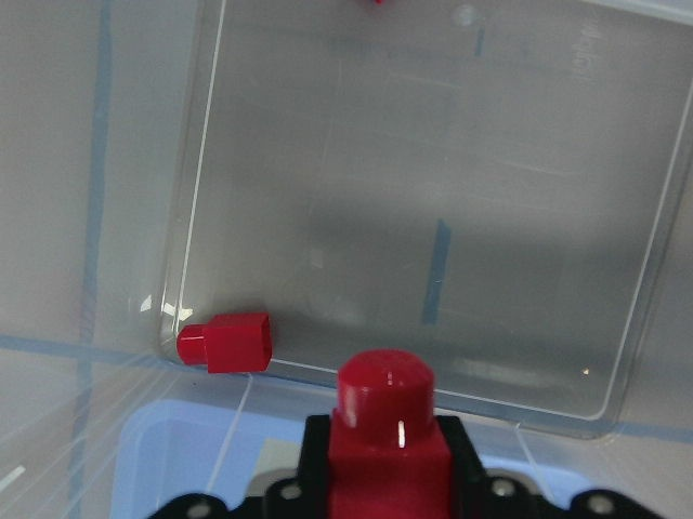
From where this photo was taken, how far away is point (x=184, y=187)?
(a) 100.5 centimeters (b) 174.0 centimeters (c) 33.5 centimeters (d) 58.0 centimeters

c

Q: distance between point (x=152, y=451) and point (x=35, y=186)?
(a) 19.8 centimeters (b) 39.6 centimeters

a

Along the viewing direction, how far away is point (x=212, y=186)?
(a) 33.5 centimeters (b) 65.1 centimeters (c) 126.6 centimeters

a

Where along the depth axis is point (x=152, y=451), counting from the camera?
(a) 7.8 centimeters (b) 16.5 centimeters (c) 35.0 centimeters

c

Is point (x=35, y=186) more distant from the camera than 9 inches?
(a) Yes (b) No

a

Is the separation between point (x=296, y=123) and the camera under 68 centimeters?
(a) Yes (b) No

a

